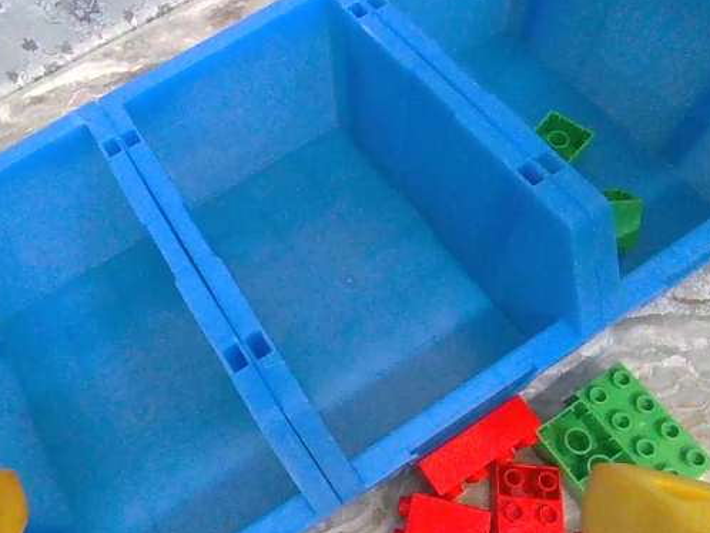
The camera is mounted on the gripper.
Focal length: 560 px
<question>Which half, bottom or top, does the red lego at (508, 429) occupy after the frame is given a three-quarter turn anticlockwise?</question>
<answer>bottom</answer>
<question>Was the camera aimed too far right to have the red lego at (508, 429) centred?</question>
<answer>no</answer>
